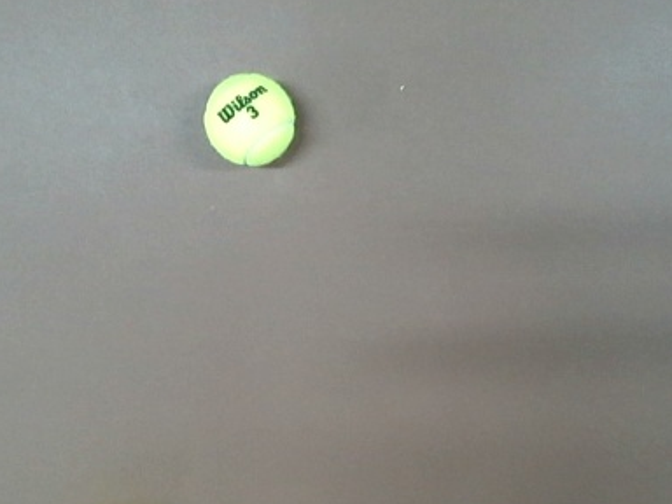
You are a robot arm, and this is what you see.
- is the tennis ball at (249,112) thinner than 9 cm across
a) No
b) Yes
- b) Yes
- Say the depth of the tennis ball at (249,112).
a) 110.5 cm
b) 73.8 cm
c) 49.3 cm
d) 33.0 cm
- c) 49.3 cm
